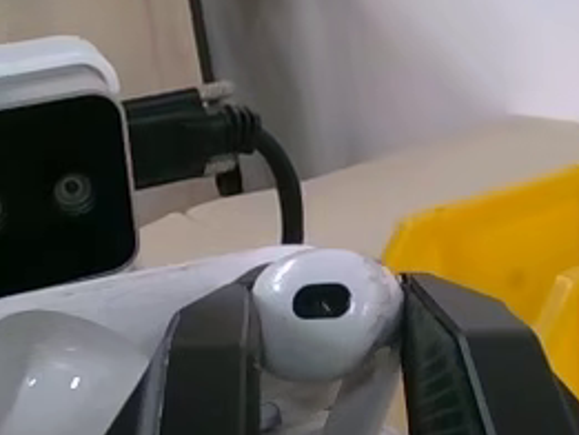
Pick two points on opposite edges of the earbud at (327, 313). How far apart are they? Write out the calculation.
Physical size ≈ 1.4 cm
Edge pixels: (327, 251), (327, 380)
Size in pixels = 380 - 251 = 129 px
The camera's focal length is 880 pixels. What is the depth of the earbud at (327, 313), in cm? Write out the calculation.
Distance = focal length * physical size / size in pixels = 880 * 1.4 / 129 = 9.6 cm
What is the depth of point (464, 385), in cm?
7.2
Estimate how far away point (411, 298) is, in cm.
9.4
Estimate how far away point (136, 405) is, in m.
0.073
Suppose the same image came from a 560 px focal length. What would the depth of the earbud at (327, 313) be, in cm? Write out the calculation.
Distance = focal length * physical size / size in pixels = 560 * 1.4 / 129 = 6.1 cm
